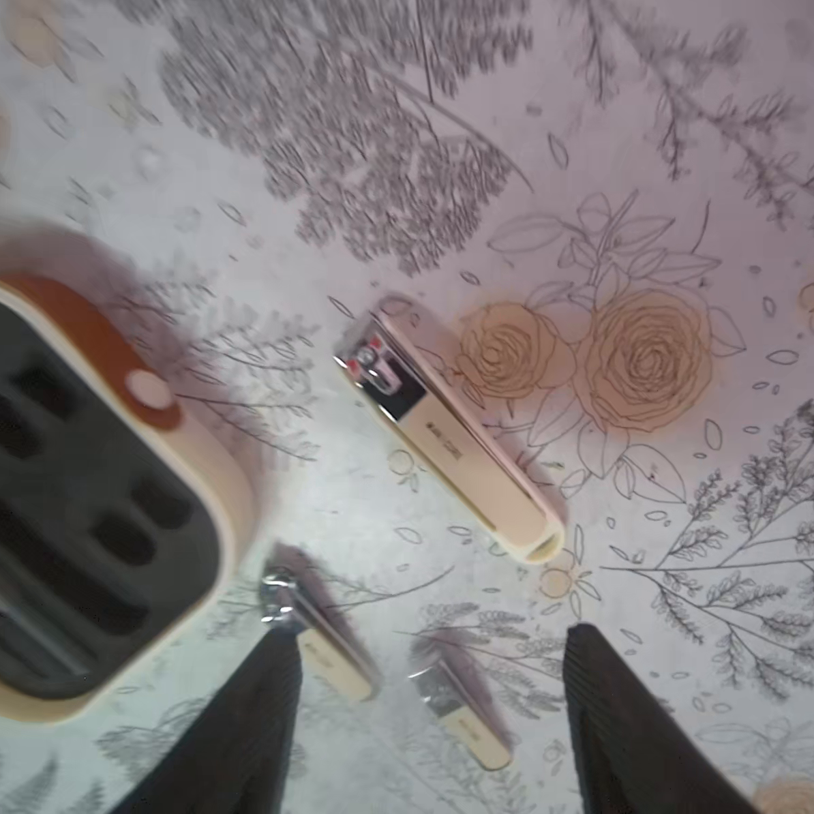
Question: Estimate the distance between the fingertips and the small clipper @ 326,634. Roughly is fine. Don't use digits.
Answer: Seven centimetres

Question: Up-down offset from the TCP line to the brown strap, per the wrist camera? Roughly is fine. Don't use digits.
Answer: Four centimetres up

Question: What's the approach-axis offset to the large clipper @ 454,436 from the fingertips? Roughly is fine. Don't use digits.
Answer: Five centimetres

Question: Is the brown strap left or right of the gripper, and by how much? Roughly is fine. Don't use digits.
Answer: Nine centimetres to the left

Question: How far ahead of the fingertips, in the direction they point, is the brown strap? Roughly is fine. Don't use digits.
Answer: Six centimetres

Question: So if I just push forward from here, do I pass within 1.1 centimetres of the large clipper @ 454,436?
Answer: No

